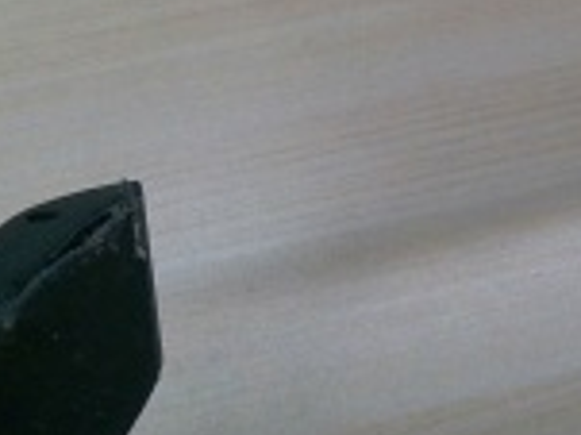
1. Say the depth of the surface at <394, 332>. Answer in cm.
13.7 cm
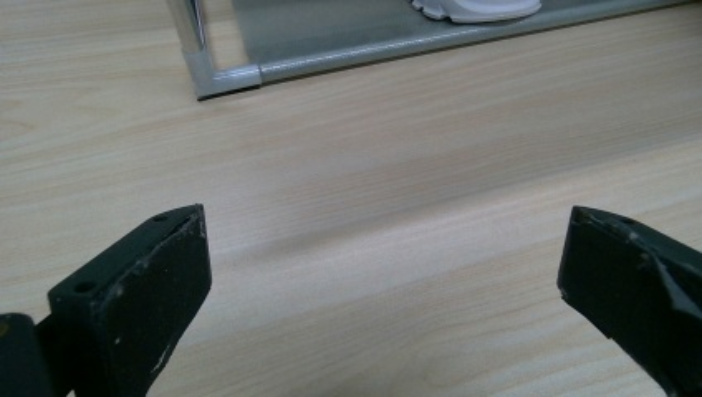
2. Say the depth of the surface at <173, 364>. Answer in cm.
12.7 cm
